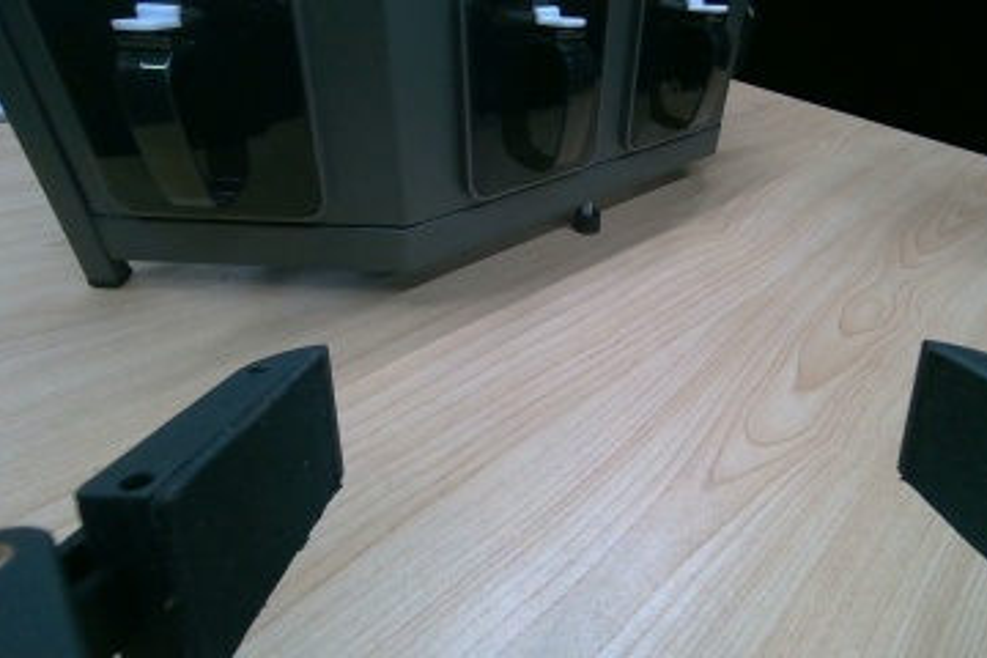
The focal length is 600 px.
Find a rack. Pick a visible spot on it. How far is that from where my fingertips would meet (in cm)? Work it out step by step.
Where the fingertips would meet: at (607, 369), depth ~ 11.4 cm
Rack: at (390, 141), depth ~ 24.2 cm
Ahead = object depth - fingertip depth = 24.2 - 11.4 = 12.8 cm
Right of the fingertips ~ -7.7 cm
Down from the fingertips ~ -8.4 cm
Total distance = sqrt(ahead**2 + right**2 + down**2) = sqrt(12.8**2 + (-7.7)**2 + (-8.4)**2) = 17.1 cm
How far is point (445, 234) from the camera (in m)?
0.285
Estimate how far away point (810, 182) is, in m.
0.500
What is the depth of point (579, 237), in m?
0.368
